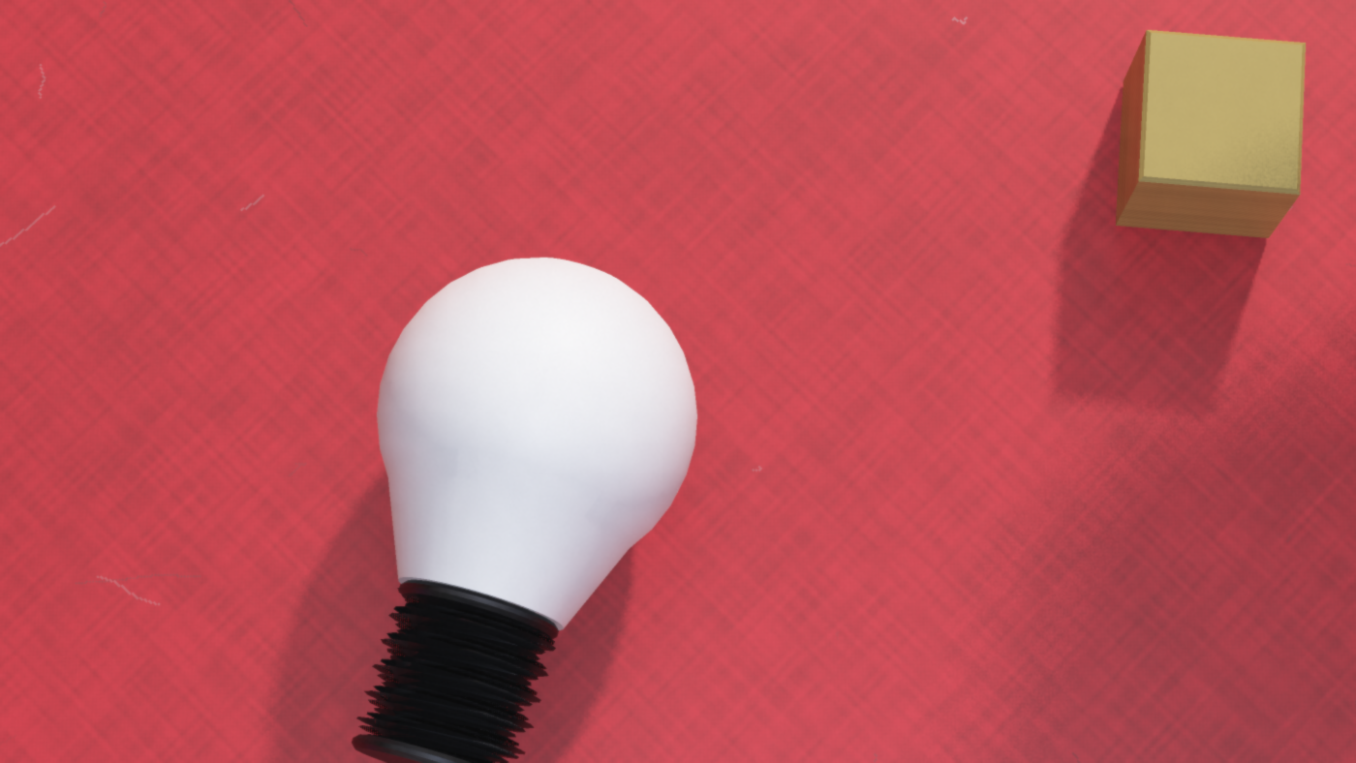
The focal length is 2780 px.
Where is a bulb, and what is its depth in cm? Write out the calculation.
Position in the image: (514, 489)
Edge pixels: (390, 504), (655, 524)
Size in pixels = sqrt((655 - 390)^2 + (524 - 504)^2) = 266 px
Real size: about 4.0 cm
Depth = focal length * real size / size in pixels = 2780 * 4.0 / 266 = 41.8 cm
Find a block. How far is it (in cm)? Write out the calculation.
Position in the image: (1211, 134)
Edge pixels: (1203, 231), (1219, 35)
Size in pixels = sqrt((1219 - 1203)^2 + (231 - 35)^2) = 197 px
Real size: about 3.3 cm
Depth = focal length * real size / size in pixels = 2780 * 3.3 / 197 = 46.6 cm
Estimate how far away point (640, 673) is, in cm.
44.1
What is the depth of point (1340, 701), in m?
0.439
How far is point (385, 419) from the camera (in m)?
0.416
